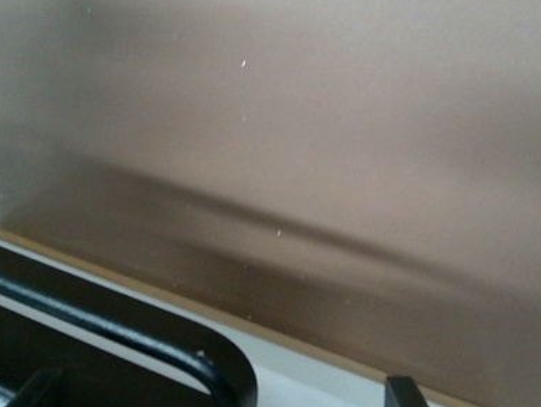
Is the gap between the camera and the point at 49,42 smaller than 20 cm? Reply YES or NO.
NO
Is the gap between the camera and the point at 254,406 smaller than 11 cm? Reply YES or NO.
NO
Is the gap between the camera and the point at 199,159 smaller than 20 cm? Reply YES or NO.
NO
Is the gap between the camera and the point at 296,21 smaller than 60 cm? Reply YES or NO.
YES
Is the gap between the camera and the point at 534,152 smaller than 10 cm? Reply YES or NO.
NO
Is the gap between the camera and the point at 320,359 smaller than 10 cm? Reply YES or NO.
NO
